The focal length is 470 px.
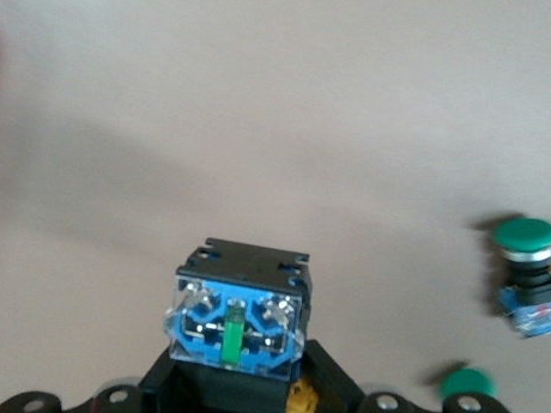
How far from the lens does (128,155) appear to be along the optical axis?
0.996ft

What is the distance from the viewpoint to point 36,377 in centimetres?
34.5

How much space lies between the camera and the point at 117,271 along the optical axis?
1.066ft

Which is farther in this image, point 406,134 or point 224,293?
point 406,134

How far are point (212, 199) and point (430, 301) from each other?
6.85 inches

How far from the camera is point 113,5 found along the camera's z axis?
27.9cm

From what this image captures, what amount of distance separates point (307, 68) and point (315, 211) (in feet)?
0.31

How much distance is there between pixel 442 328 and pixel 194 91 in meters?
0.25

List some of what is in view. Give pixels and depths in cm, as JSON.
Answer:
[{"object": "red button", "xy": [238, 322], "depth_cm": 12.2}]

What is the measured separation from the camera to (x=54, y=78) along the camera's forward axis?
0.29 meters

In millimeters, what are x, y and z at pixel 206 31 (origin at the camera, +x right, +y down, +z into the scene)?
(-42, -108, 284)

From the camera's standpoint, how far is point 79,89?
0.29m

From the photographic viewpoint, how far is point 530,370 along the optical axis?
0.36m

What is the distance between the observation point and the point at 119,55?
0.940 feet

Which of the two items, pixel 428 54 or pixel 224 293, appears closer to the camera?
pixel 224 293

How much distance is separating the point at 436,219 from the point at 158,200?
0.627ft

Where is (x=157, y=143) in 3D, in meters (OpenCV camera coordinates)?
(-0.077, -0.041, 0.302)

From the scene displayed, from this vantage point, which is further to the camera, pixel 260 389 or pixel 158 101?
pixel 158 101
